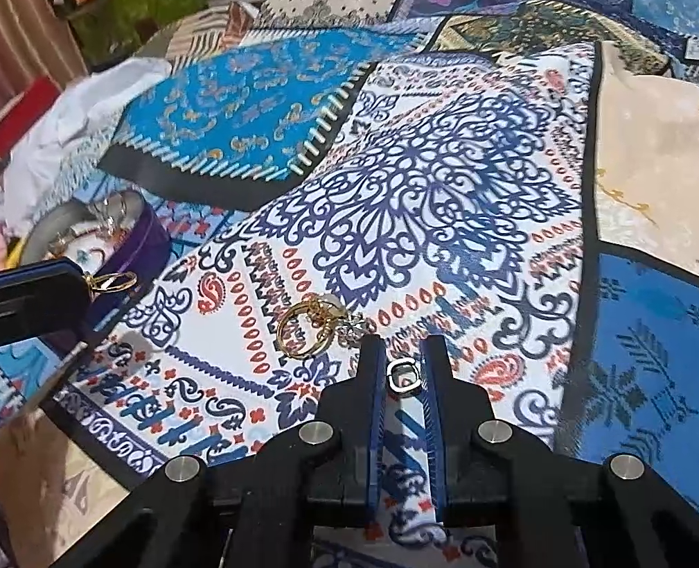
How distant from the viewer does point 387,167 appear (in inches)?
6.68

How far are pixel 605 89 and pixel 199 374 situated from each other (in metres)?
0.247

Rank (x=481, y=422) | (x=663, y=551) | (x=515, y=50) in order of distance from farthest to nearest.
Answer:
(x=515, y=50) → (x=481, y=422) → (x=663, y=551)

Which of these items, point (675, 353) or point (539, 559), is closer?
point (539, 559)

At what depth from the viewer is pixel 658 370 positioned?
10.5 cm

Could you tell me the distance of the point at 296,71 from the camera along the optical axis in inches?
12.83

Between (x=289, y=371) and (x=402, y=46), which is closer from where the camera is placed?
(x=289, y=371)

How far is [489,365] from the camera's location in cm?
12.2

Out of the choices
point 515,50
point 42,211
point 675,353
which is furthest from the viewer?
point 42,211

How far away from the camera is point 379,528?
91 mm

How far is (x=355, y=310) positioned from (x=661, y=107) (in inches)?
8.69

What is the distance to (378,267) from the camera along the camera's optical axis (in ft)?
0.485

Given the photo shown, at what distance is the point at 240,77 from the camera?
0.334 metres

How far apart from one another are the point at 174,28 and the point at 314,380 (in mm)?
1252

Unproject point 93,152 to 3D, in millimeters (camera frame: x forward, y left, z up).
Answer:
(341, 247, 116)

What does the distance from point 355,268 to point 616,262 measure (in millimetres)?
94

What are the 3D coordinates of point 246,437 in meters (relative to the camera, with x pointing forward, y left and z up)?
(0.119, 0.031, -0.046)

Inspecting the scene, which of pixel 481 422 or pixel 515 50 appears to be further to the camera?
pixel 515 50

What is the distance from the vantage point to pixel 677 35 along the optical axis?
0.353 metres

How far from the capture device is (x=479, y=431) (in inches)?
3.16

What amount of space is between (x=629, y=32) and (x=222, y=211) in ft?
1.434

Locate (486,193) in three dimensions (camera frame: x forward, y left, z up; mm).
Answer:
(161, -54, 36)

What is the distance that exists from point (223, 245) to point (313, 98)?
160 mm
